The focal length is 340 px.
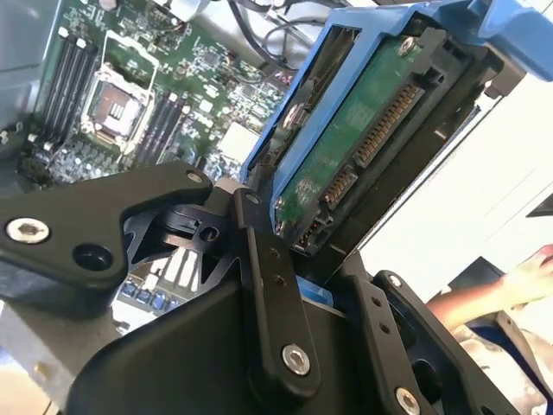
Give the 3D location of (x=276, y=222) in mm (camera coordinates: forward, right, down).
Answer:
(126, 1, 6)

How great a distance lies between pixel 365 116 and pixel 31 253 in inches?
3.46

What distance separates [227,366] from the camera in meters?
0.066

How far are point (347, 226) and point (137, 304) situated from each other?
387mm

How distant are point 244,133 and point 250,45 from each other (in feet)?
0.357

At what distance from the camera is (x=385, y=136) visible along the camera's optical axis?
95 mm

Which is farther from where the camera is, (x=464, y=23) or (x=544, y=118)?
(x=544, y=118)

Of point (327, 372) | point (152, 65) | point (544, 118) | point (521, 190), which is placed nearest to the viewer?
point (327, 372)

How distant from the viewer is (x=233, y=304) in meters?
0.079

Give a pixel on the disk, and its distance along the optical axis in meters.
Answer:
[363,146], 0.099 meters

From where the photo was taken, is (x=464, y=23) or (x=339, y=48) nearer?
(x=464, y=23)

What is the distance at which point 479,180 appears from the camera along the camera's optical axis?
524 mm

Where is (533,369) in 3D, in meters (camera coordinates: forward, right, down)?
(0.933, 0.712, 0.451)

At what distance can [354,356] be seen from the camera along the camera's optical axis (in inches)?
3.32

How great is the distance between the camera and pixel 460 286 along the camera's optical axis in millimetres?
863

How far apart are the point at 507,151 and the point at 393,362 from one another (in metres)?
0.537

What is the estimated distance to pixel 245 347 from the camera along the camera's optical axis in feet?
0.230

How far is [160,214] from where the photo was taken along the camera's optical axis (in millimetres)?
101
